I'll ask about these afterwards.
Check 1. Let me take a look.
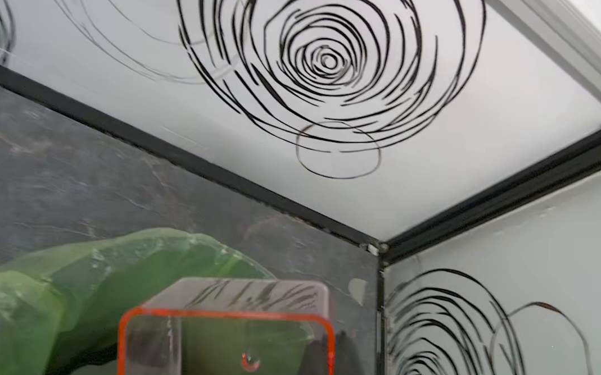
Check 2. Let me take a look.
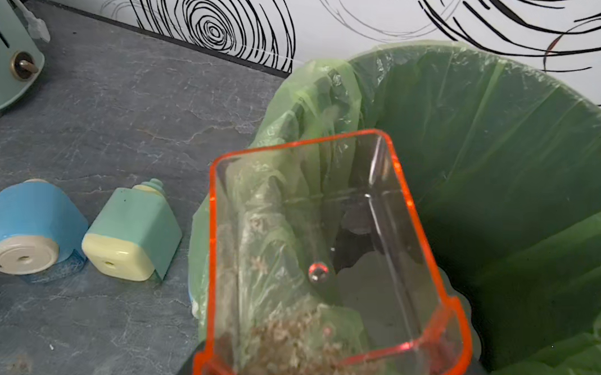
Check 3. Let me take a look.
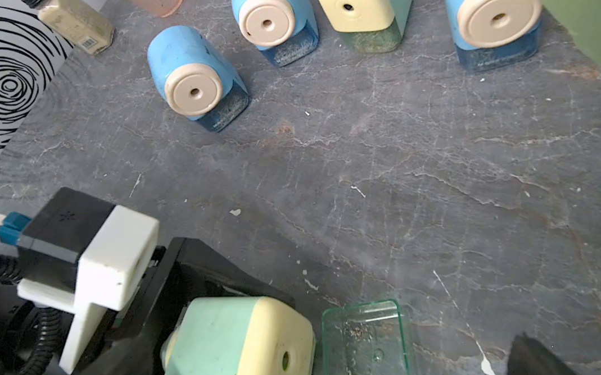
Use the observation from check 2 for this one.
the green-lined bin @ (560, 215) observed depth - 22.9 cm
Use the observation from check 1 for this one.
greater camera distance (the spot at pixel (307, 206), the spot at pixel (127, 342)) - The spot at pixel (307, 206)
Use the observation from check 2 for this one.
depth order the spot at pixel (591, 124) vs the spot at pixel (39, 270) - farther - The spot at pixel (39, 270)
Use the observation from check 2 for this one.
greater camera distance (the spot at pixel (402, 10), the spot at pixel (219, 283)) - The spot at pixel (402, 10)
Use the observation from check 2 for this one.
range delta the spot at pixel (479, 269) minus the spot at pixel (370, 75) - 9.7 cm
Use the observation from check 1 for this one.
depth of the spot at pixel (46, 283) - 19.5 cm
